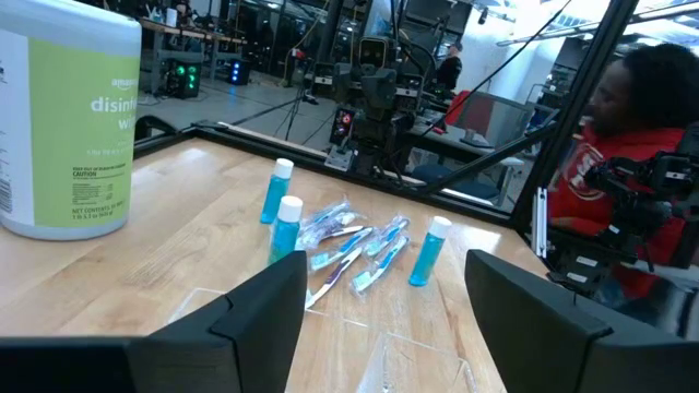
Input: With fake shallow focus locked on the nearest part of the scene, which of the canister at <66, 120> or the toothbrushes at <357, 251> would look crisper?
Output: the canister
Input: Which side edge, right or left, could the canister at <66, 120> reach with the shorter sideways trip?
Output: left
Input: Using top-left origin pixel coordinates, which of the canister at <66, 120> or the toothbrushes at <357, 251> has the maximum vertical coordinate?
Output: the toothbrushes
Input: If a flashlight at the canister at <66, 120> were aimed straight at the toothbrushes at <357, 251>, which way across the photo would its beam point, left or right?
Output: right
